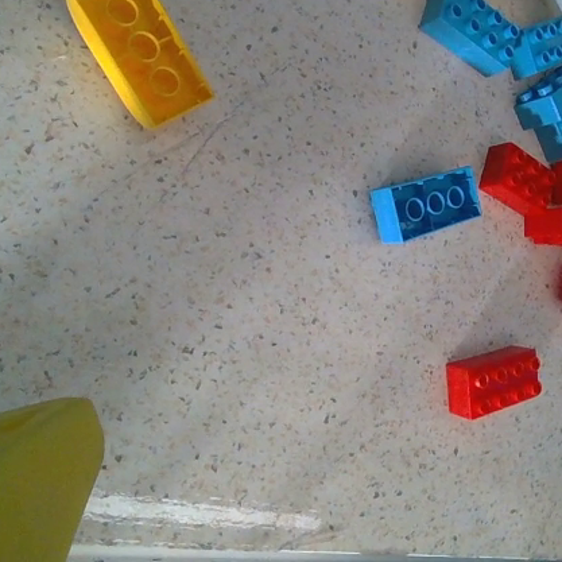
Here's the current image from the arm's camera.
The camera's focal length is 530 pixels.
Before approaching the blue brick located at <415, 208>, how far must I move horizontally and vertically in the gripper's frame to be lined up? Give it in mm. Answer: Move 31 mm right and 47 mm down.
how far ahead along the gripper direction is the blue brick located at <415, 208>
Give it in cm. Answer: Looks like 20.6 cm.
